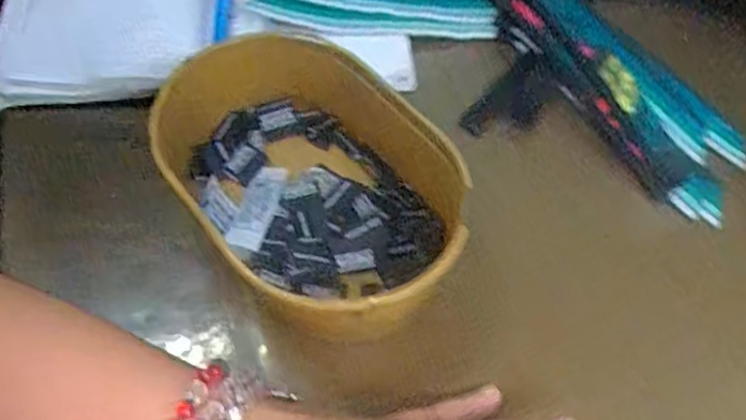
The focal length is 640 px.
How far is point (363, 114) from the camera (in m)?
0.324
